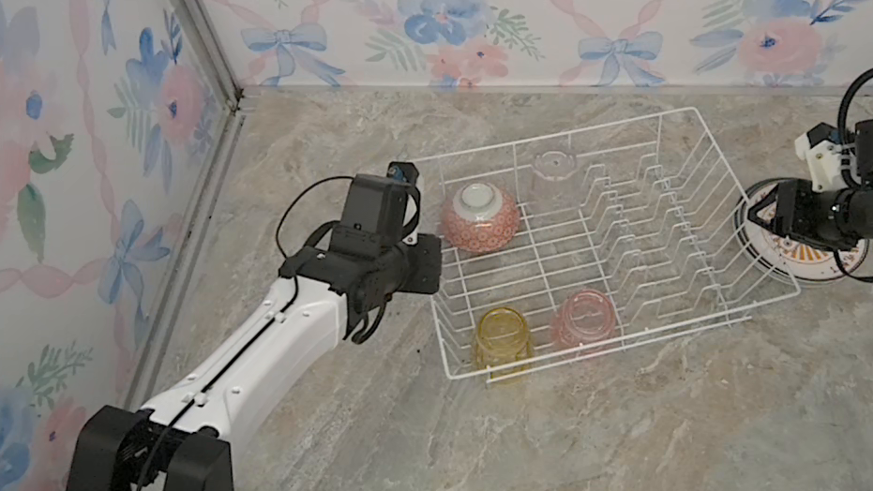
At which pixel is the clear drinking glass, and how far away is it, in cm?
(563, 177), 97.4 cm
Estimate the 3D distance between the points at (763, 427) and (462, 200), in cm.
48.9
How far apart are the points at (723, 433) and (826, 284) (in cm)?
25.8
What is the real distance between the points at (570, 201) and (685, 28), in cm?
35.9
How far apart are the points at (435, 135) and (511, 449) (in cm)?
52.7
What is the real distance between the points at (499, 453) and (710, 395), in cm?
27.7
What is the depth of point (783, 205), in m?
0.826
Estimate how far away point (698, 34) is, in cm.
117.9
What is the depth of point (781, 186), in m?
0.837
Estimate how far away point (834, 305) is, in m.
0.974
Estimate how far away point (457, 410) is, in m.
0.879
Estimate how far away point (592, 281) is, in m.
0.980
